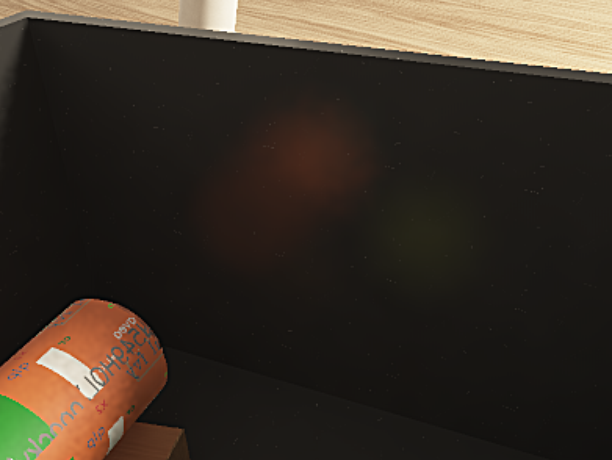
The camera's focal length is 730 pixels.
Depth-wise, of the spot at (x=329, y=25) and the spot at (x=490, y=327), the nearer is the spot at (x=490, y=327).
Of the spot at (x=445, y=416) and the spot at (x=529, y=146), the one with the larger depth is the spot at (x=445, y=416).
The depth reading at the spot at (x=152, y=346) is thirty-eight centimetres.
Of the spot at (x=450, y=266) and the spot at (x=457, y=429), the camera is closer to the spot at (x=450, y=266).
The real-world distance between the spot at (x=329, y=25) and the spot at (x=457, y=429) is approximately eighty centimetres.
